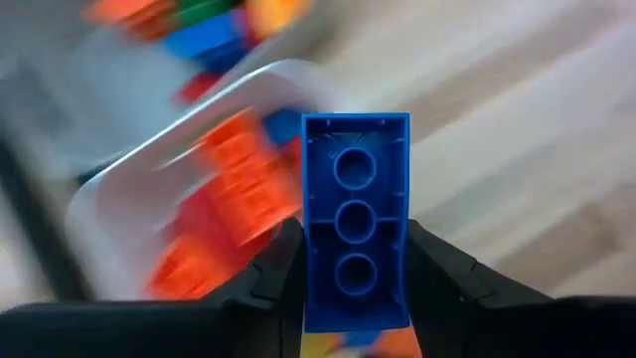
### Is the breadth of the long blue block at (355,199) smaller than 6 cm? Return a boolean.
True

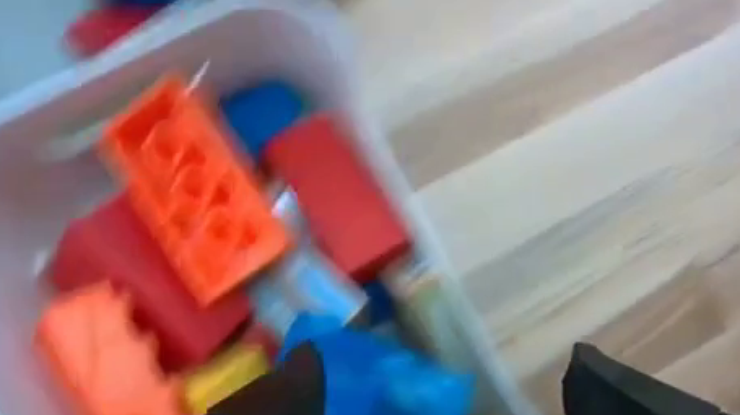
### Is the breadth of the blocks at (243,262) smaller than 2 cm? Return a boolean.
False

